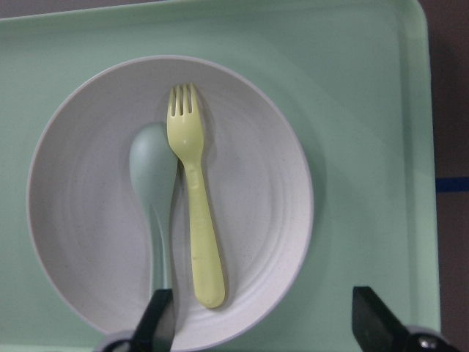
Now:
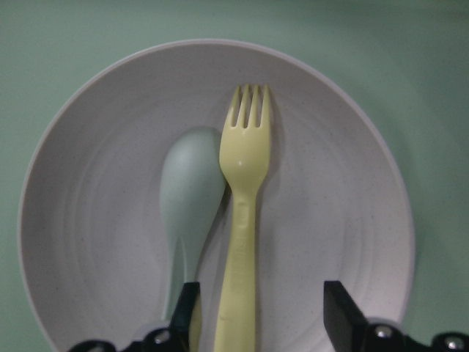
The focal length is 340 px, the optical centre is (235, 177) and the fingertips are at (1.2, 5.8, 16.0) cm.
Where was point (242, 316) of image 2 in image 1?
[209, 253]
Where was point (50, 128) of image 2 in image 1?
[40, 145]
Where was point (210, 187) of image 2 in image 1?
[166, 163]
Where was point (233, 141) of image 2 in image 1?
[176, 127]
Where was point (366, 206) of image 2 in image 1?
[278, 153]
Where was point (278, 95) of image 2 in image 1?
[202, 88]
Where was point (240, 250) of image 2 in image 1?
[197, 204]
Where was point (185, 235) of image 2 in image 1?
[154, 202]
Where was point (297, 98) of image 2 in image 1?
[215, 88]
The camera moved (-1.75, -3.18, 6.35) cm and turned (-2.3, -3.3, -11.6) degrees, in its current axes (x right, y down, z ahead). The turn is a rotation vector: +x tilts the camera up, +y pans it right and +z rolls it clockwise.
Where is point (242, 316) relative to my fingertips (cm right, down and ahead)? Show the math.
Same point in image 1: (209, 253)
Lens distortion: small
Corrected for the turn = (209, 253) rotated by (2.3, 3.3, 11.6) degrees = (215, 234)
Shift in y = 234 − 316 = -82 px
Pixels from centre = 234 − 177 = 57 px
Depth = (focal length × move down − pixels from centre × move ahead) / shift = (340 × (-3.18) − 57 × 6.35) / (-82) = (-1081.2 − 361.95) / (-82) = -1443.15 / (-82) = 17.6 cm
Right of the camera = (x − centre x) × depth / focal length = (242 − 235) × 17.6 / 340 = 0.4 cm
Down from the camera = (y − centre y) × depth / focal length = (316 − 177) × 17.6 / 340 = 7.2 cm
From the fingertips = (right, down, depth) − fingertips = (0.4, 7.2, 17.6) − (1.2, 5.8, 16.0) = (-0.8, 1.4, 1.6) cm
If I closed now, would that point be between the fingertips? maybe
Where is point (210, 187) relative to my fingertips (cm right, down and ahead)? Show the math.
Same point in image 1: (166, 163)
Lens distortion: small
Corrected for the turn = (166, 163) rotated by (2.3, 3.3, 11.6) degrees = (191, 138)
Shift in y = 138 − 187 = -49 px
Pixels from centre = 138 − 177 = -39 px
Depth = (focal length × move down − pixels from centre × move ahead) / shift = (340 × (-3.18) − (-39) × 6.35) / (-49) = (-1081.2 − (-247.65)) / (-49) = -833.55 / (-49) = 17.0 cm
Right of the camera = (x − centre x) × depth / focal length = (210 − 235) × 17.0 / 340 = -1.2 cm
Down from the camera = (y − centre y) × depth / focal length = (187 − 177) × 17.0 / 340 = 0.5 cm
From the fingertips = (right, down, depth) − fingertips = (-1.2, 0.5, 17.0) − (1.2, 5.8, 16.0) = (-2.4, -5.3, 1.0) cm
If I closed now, would that point be between the fingertips? no
